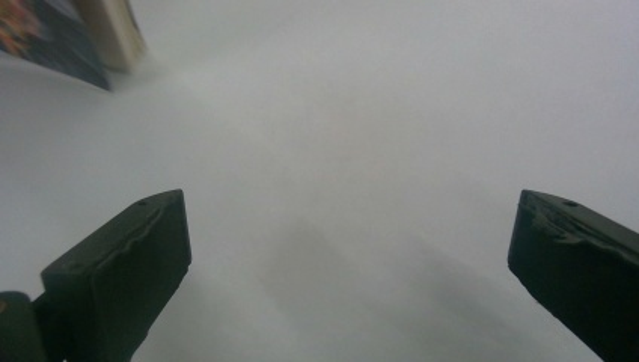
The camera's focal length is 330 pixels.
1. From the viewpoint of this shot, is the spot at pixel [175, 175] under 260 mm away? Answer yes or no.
yes
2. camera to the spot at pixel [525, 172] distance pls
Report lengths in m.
The depth is 0.138 m.
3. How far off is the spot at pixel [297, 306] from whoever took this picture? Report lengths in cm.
It's 11.8 cm away.
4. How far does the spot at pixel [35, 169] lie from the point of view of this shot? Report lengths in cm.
I'd say 15.2 cm.
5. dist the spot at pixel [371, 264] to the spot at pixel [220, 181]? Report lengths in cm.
About 7.3 cm.
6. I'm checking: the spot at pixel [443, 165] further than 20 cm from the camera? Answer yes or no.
no
